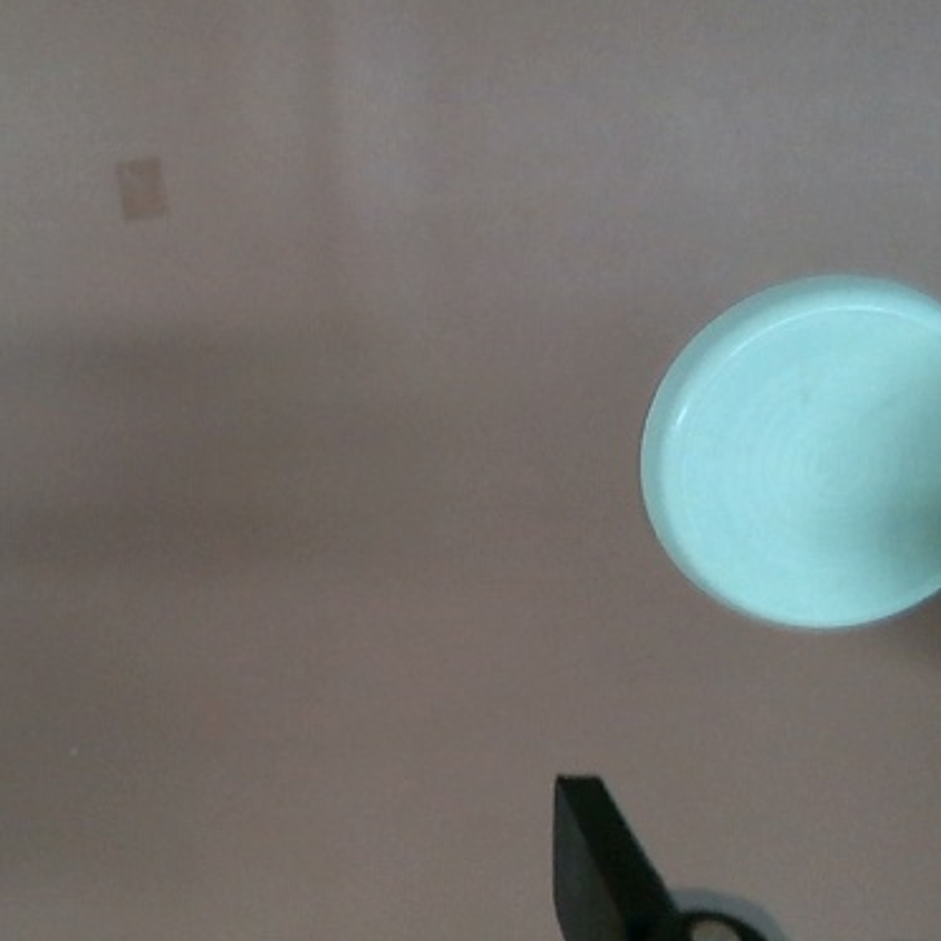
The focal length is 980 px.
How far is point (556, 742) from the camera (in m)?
0.535
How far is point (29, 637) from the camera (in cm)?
55.0
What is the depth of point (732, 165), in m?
0.467
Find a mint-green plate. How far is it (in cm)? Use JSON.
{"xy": [831, 440], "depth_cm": 47.7}
